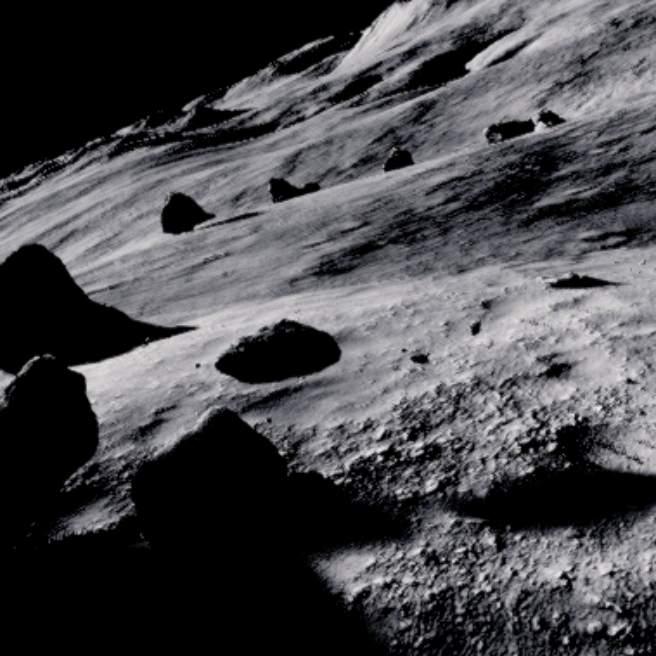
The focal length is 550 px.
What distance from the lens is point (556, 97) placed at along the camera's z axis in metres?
61.4

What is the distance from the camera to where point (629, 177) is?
1713 cm

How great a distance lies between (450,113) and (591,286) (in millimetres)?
69924

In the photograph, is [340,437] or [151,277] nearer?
[340,437]

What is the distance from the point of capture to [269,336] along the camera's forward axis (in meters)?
4.99

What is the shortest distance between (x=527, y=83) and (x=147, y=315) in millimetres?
70936

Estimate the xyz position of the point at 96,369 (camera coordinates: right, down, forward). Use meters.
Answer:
(-3.74, 0.67, 8.56)

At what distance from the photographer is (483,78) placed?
271 feet

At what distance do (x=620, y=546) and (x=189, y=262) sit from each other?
59.9ft

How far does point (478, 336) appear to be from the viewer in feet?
22.3

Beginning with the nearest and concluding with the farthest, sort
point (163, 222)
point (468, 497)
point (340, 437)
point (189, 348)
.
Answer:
point (468, 497)
point (340, 437)
point (189, 348)
point (163, 222)

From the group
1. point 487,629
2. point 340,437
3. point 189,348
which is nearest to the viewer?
point 487,629

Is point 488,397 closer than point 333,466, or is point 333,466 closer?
point 333,466

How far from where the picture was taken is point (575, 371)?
16.9 feet

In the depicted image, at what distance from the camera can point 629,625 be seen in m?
2.49

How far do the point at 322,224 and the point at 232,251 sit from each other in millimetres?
3389

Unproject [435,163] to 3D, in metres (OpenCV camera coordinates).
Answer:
(4.79, -7.45, 26.50)

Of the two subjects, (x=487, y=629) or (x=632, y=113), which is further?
(x=632, y=113)

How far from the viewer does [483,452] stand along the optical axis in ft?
13.3

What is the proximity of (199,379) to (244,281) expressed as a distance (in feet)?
27.1

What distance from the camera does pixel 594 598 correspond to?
2.61m

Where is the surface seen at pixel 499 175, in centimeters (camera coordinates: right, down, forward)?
(593, -530, 2056)

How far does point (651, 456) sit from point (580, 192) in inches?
578
